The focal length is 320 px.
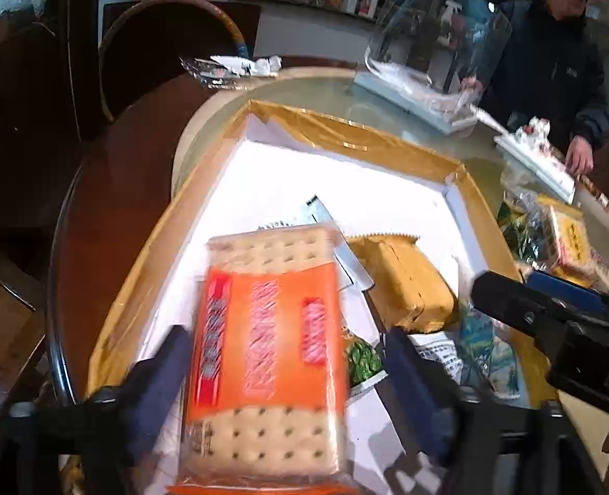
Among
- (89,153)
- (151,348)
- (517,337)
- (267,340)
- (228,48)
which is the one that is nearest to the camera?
(267,340)

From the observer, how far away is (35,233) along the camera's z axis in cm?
56.4

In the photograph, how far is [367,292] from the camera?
7.64 inches

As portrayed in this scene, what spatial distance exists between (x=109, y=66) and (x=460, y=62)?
1.555 meters

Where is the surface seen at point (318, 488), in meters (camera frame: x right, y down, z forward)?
(0.005, 0.074, 0.079)

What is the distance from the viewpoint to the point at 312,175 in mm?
285

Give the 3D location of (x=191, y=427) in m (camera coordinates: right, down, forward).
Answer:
(-0.038, 0.062, 0.093)

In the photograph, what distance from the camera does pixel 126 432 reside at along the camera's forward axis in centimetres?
5.9

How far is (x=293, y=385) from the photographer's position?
103 mm

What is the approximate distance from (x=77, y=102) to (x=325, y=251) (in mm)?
1592

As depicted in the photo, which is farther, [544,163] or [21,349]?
[544,163]

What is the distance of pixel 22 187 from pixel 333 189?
0.880 meters

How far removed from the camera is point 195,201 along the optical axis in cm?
19.9

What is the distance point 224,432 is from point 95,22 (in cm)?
161.5

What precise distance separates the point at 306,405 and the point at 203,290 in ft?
0.218

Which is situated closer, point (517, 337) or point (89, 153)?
point (517, 337)

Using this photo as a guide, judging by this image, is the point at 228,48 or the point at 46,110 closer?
the point at 46,110

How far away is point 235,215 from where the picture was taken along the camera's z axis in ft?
0.737

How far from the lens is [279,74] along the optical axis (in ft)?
1.839

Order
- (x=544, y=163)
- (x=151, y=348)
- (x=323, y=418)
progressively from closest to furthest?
(x=323, y=418) → (x=151, y=348) → (x=544, y=163)

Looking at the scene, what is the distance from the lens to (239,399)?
9.9cm

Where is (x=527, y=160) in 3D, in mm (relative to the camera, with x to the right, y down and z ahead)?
(500, -192, 574)

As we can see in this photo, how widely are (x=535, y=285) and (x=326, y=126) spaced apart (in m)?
0.232
